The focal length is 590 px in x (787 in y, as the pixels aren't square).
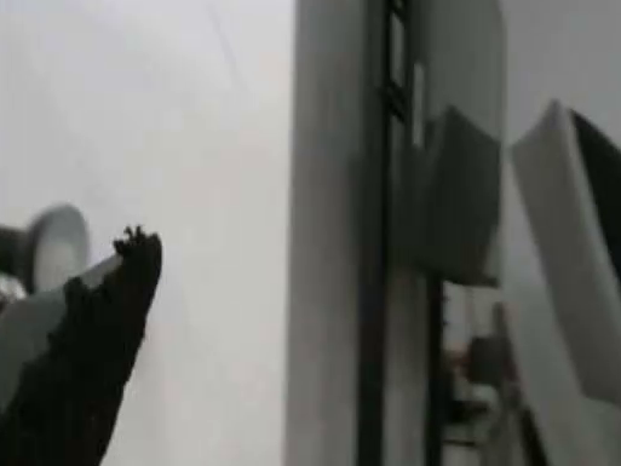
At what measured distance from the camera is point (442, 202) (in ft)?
3.14

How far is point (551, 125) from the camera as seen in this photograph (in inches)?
62.13

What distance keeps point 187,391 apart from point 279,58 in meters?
0.42

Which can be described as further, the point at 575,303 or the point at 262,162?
the point at 575,303

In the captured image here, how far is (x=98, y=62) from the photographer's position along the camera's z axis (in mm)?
1103

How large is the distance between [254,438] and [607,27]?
2.63 meters

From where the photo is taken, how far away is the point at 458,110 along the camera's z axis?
1.08 m

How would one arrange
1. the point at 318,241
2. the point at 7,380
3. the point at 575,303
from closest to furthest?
the point at 7,380
the point at 318,241
the point at 575,303

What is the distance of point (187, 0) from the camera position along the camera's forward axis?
1.02 metres

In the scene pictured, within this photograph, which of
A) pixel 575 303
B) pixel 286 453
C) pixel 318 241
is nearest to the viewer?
pixel 286 453

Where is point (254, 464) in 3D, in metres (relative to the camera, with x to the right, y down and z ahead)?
(-0.084, 0.265, 0.900)

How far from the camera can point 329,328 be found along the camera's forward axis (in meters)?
1.03

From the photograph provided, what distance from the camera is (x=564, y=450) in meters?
2.84

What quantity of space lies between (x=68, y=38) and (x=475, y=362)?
5.917 ft

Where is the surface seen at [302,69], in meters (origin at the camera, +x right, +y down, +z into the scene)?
(-0.012, -0.195, 0.950)

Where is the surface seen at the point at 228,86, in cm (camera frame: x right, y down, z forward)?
(-13.2, -17.8, 97.4)

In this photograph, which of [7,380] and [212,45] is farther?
[212,45]

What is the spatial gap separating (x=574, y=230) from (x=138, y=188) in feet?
3.92

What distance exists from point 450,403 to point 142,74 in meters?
1.40

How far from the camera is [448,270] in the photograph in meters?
1.02

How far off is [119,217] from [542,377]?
2.46 meters

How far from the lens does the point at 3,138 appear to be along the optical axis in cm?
120.2

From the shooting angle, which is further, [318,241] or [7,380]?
[318,241]
